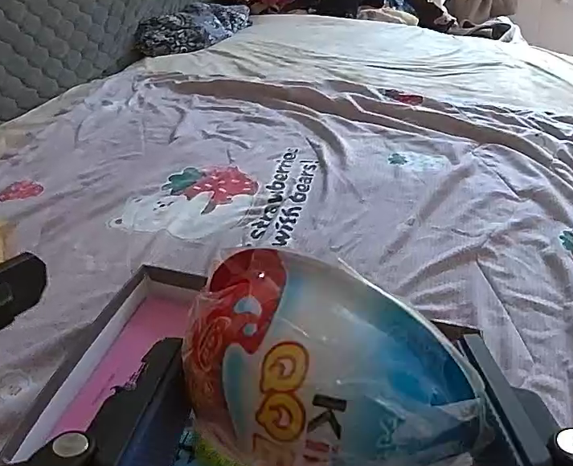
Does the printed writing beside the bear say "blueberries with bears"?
No, it says strawberries with bears.
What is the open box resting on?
A bed with a printed sheet.
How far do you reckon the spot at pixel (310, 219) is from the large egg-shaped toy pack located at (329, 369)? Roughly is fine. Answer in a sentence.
The distance separating the spot at pixel (310, 219) and the large egg-shaped toy pack located at (329, 369) is roughly 0.45 m.
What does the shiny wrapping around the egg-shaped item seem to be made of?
It seems to be made of thin, clear plastic.
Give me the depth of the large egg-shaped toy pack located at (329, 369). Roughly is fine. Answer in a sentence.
The camera is separated from the large egg-shaped toy pack located at (329, 369) by 0.08 m.
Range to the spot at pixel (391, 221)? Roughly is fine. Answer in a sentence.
The camera sees the spot at pixel (391, 221) at a depth of 0.53 m.
